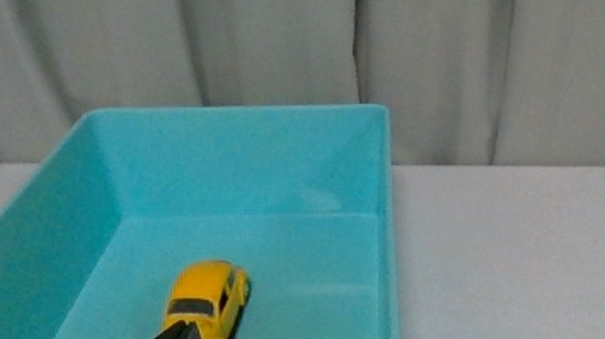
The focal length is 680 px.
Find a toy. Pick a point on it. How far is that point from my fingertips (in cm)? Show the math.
Where the fingertips would meet: pixel (464, 326), depth ≈ 10.2 cm
Toy: pixel (210, 293), depth ≈ 41.2 cm
Forward = object depth - fingertip depth = 41.2 - 10.2 = 31.0 cm
Right of the fingertips ≈ -12.7 cm
Down from the fingertips ≈ 4.5 cm
Straight-line distance = √(forward² + right² + down²) = √(31.0² + (-12.7)² + 4.5²) = 33.8 cm
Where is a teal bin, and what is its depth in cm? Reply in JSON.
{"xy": [145, 191], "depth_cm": 56.9}
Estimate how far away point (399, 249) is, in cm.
55.8
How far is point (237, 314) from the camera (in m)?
0.449
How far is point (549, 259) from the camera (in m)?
0.547
